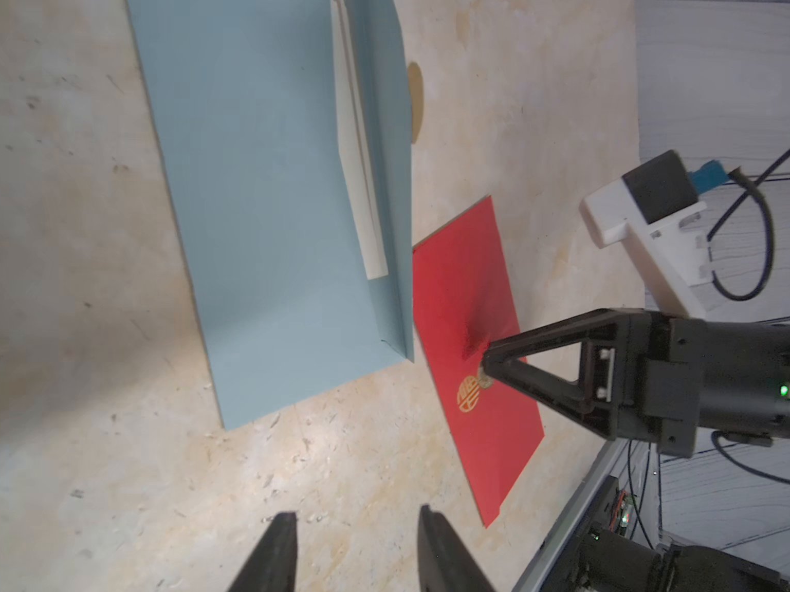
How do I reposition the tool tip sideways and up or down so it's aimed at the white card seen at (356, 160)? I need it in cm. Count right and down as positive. [+0.4, -7.9]
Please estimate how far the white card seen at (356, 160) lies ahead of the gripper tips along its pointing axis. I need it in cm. 13.4
